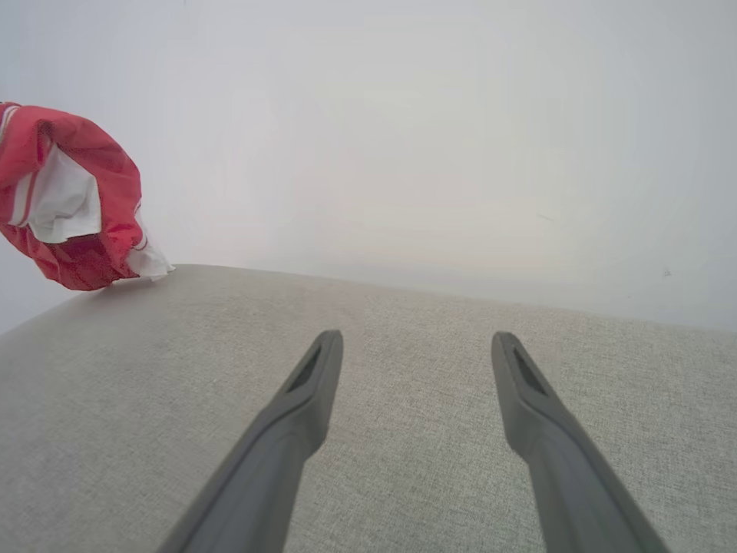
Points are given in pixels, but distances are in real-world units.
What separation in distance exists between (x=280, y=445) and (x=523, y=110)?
1.486ft

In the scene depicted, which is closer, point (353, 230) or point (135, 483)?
point (135, 483)

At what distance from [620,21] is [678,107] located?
4.06 inches

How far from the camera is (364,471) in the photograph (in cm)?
20.5

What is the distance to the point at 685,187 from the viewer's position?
0.371m

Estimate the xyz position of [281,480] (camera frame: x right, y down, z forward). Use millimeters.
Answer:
(-16, 38, 72)

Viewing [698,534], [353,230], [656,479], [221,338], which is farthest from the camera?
[353,230]

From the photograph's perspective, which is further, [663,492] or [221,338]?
[221,338]

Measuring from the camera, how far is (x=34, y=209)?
1.295 feet

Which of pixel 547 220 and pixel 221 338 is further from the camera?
pixel 547 220

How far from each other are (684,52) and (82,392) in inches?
23.91

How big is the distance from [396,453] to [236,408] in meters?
0.119

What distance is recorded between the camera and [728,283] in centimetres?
39.5

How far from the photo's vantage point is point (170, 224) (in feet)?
2.822

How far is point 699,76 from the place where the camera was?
1.046 feet

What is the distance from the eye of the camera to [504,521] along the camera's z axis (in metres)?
0.168

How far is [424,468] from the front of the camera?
199 mm

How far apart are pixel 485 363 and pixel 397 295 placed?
13.6 centimetres

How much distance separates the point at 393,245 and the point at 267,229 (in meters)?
0.262

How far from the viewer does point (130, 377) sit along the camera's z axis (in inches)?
12.97

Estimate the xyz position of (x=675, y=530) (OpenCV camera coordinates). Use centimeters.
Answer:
(13.4, 11.2, 14.8)

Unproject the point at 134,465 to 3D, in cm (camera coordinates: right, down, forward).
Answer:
(-14.2, 11.6, 24.4)

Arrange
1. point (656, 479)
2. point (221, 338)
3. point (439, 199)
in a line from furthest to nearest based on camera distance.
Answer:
point (439, 199) → point (221, 338) → point (656, 479)
